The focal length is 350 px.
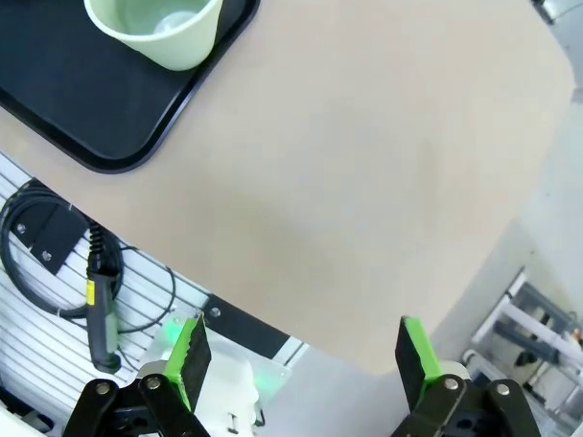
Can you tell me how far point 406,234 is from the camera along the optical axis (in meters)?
0.40

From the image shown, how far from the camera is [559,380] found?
1.92m

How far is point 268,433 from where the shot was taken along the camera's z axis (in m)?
1.56

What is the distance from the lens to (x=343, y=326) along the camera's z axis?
41.3cm

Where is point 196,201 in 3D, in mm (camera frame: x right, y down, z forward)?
(-97, -17, 344)

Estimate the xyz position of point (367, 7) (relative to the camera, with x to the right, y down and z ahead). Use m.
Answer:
(0.083, -0.234, 0.328)

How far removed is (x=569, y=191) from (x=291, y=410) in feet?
6.72

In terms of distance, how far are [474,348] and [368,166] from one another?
1.80 m

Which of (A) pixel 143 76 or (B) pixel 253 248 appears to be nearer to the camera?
(A) pixel 143 76

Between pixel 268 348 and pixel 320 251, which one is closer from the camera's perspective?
pixel 320 251

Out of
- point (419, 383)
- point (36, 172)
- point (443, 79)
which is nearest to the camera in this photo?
point (419, 383)

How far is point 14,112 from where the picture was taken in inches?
10.61

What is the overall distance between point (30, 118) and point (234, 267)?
27.9 cm

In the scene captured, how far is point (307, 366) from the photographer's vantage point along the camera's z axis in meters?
1.50

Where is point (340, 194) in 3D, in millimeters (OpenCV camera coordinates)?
(53, -27, 373)

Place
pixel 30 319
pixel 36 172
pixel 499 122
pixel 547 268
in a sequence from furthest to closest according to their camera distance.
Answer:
pixel 547 268 > pixel 30 319 > pixel 499 122 > pixel 36 172

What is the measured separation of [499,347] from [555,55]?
6.170 feet

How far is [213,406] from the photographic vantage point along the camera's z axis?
1.377 ft

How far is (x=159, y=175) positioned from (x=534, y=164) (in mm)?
501

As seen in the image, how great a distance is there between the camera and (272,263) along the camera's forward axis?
37.6cm

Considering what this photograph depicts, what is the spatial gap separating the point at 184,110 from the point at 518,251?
189.6 centimetres

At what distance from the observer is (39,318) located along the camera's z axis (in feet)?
1.56

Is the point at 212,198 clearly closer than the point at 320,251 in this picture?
Yes
